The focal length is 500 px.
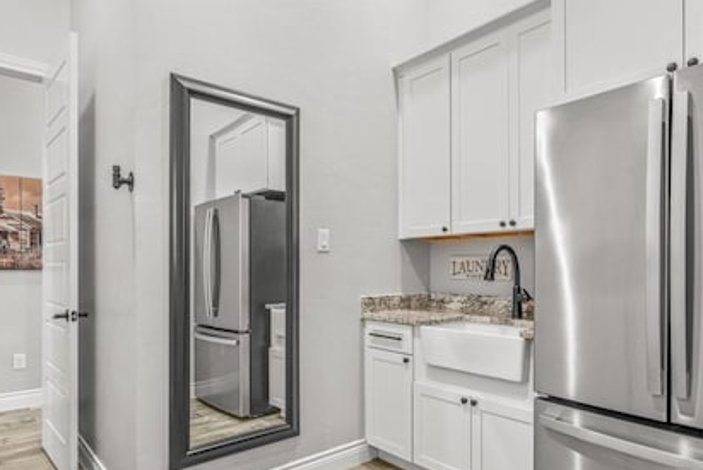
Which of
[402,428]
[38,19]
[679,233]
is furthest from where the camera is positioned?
[38,19]

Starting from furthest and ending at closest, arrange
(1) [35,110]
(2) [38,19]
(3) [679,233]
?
1. (1) [35,110]
2. (2) [38,19]
3. (3) [679,233]

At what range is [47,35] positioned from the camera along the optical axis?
3499mm

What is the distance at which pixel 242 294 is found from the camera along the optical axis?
8.05ft

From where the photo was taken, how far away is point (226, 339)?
7.90 ft

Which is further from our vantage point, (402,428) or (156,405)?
(402,428)

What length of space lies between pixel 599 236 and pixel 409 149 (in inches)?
64.3

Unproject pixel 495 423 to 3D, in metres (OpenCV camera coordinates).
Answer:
(0.65, 0.85, 2.17)

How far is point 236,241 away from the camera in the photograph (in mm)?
2432

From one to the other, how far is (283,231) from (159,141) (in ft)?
2.37

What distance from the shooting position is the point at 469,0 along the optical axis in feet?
10.7

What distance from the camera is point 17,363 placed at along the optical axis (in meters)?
4.05

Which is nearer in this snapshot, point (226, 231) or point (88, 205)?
point (226, 231)

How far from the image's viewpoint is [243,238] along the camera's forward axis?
2460 millimetres

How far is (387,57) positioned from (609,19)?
4.93 feet

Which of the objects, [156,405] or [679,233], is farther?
[156,405]

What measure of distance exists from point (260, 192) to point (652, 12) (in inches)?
70.2

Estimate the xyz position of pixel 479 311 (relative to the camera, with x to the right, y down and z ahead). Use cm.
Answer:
(77, 47, 295)

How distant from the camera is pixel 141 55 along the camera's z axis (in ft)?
7.14

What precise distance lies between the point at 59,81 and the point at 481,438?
2931 mm

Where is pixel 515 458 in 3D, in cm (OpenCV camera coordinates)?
(71, 97, 208)

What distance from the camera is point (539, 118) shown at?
6.04ft

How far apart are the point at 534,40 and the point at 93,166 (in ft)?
8.03
